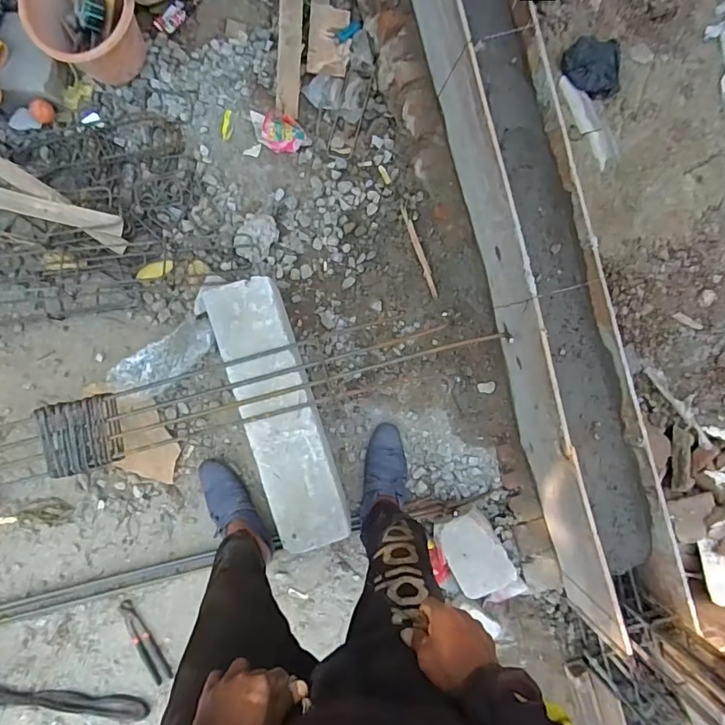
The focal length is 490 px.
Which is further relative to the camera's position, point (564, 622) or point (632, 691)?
point (564, 622)

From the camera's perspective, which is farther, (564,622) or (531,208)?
(564,622)

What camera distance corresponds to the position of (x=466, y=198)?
3.841ft

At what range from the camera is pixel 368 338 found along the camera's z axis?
4.093 feet

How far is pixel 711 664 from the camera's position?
96.5cm

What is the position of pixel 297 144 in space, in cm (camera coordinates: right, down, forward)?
(-16.6, -55.9, 126.5)

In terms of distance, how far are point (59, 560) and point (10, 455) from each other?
290 millimetres

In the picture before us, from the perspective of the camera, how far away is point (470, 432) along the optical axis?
123.5 centimetres

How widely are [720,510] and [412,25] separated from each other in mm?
1291

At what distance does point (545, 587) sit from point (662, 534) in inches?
13.68

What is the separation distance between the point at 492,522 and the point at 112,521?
0.966 metres

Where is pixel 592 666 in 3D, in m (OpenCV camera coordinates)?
(0.542, 0.716, 1.161)

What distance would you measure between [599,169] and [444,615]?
0.995m

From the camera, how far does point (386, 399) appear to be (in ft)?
4.090

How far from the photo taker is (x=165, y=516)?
126.4cm

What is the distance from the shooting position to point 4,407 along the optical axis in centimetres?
125.1

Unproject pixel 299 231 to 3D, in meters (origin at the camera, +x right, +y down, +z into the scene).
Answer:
(-0.162, -0.335, 1.262)

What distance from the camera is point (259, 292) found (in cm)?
106.6

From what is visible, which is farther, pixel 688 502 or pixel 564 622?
pixel 564 622

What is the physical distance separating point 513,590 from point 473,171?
39.94 inches

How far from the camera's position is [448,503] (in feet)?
4.115
